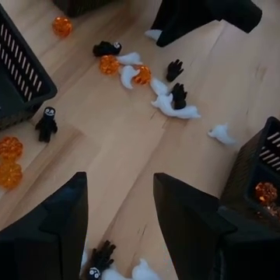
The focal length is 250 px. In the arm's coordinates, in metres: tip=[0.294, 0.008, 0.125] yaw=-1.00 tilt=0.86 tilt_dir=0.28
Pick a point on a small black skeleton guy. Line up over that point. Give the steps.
Small black skeleton guy: at (47, 124)
Going straight down, the gripper lands at: (68, 227)
Offset right in the picture ≈ -0.029 m
Offset up in the picture ≈ 0.092 m
Picture right, in the arm's axes = (cos(yaw), sin(yaw)) = (cos(-1.00), sin(-1.00)) = (0.540, -0.841)
Picture up, in the arm's axes = (-sin(yaw), cos(yaw)) = (0.841, 0.540)
Move = offset right * picture right + offset up * picture up = -0.029 * (0.540, -0.841) + 0.092 * (0.841, 0.540) = (0.062, 0.074) m
New position = tip + move = (0.294, 0.008) + (0.062, 0.074) = (0.356, 0.082) m
Length of the move = sqrt(0.062^2 + 0.074^2) = 0.097 m
Lined up before moving (within 0.02 m)? 0.097 >= 0.02, so no
